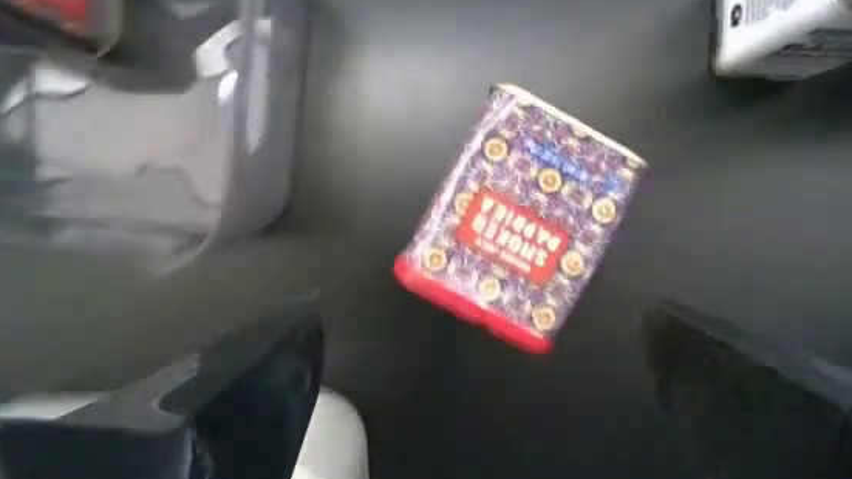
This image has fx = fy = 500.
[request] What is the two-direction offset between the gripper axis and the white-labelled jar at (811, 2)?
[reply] It's 11.1 cm right and 6.7 cm up in the gripper's frame.
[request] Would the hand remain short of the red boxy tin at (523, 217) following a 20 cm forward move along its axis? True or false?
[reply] false
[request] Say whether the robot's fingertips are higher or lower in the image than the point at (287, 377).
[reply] In the image, the robot's fingertips appear higher than the point at (287, 377).
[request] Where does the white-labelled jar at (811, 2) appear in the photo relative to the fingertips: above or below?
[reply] In the photo, the white-labelled jar at (811, 2) is above the fingertips.
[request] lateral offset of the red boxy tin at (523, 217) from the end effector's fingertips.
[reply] Around 2.1 cm right.
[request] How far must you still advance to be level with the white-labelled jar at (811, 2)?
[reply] I'd say 8.1 cm.
